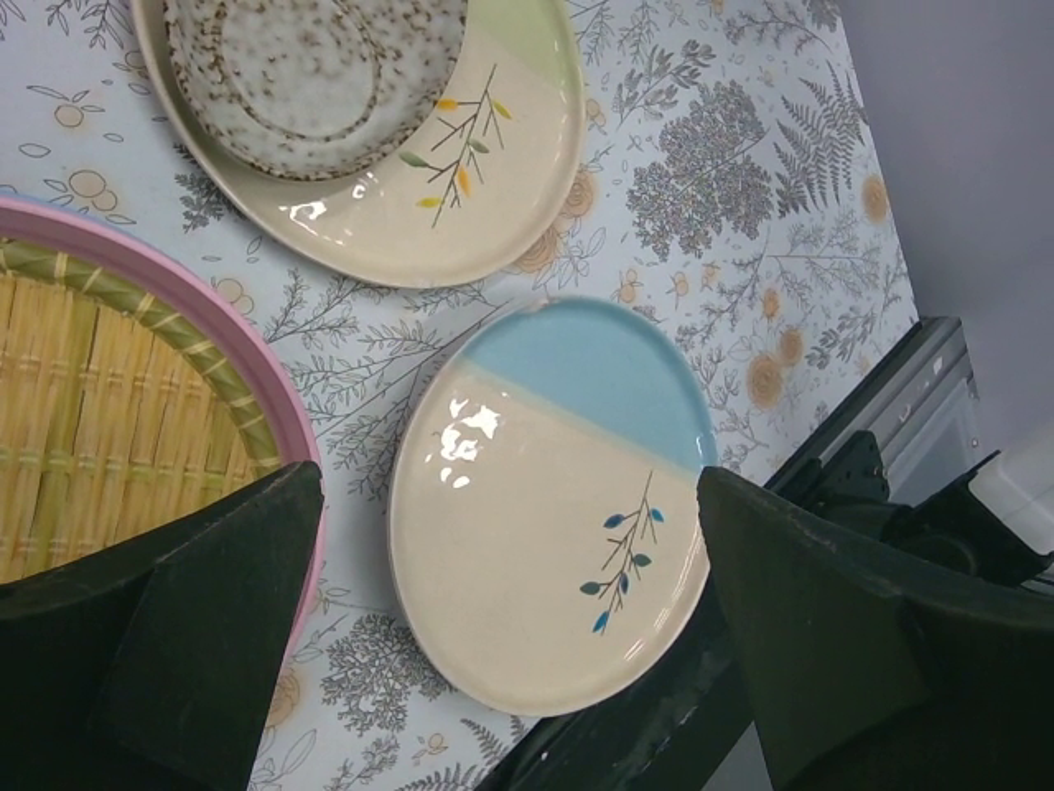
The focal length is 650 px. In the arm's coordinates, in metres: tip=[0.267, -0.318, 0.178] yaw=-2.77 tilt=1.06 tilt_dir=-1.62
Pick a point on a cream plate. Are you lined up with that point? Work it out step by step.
Cream plate: at (550, 564)
Where the gripper would land, going straight down: (297, 454)
Offset right in the picture ≈ 0.117 m
Offset up in the picture ≈ -0.056 m
Picture right, in the arm's axes = (cos(yaw), sin(yaw)) = (cos(-2.77), sin(-2.77)) = (-0.932, -0.363)
Picture up, in the arm's axes = (-sin(yaw), cos(yaw)) = (0.363, -0.932)
Move = offset right * picture right + offset up * picture up = 0.117 * (-0.932, -0.363) + (-0.056) * (0.363, -0.932) = (-0.129, 0.010) m
New position = tip + move = (0.267, -0.318) + (-0.129, 0.010) = (0.138, -0.308) m
Distance to move = sqrt((-0.129)^2 + 0.010^2) = 0.129 m
Lined up (within 0.02 m)? 0.129 >= 0.02, so no
